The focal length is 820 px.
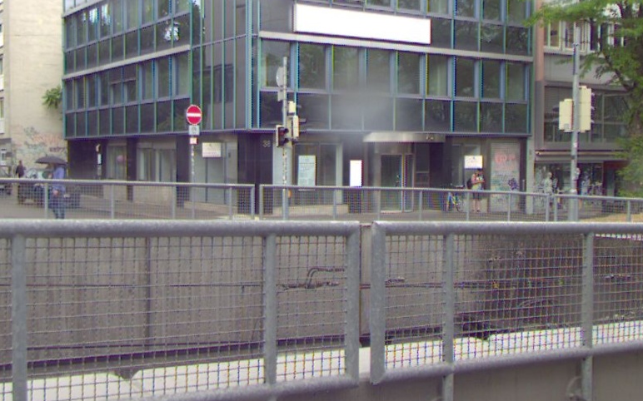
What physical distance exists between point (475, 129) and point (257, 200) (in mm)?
23565

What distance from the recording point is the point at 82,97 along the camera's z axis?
3880 cm

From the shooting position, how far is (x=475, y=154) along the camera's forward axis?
34706mm

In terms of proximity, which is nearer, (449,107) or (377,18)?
(377,18)

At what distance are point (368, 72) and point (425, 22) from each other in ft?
19.7

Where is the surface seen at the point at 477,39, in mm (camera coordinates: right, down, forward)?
(6252, -6299, 34545)

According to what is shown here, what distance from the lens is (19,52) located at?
166 feet

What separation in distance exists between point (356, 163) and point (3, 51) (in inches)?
1194

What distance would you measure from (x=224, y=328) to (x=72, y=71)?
98.9 feet

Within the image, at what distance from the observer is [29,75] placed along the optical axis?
51.3 metres

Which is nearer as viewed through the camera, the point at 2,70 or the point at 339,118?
the point at 339,118

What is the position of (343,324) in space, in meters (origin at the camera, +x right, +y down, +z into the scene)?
(0.34, 2.01, 13.99)

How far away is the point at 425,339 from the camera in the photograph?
1522cm

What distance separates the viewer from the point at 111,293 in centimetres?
1134

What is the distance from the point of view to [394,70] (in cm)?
3883

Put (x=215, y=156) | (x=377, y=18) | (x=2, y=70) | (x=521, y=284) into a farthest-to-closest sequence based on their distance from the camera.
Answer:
(x=2, y=70), (x=215, y=156), (x=377, y=18), (x=521, y=284)

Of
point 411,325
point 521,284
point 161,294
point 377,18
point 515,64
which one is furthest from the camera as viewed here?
point 515,64

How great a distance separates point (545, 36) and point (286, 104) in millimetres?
18102

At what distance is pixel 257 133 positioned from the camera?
28.0 meters

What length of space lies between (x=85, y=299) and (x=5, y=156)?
43.8 m

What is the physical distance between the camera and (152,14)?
32.5 meters

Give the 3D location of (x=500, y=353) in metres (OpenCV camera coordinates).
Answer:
(3.40, 2.84, 16.55)

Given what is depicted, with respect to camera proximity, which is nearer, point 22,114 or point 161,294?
point 161,294
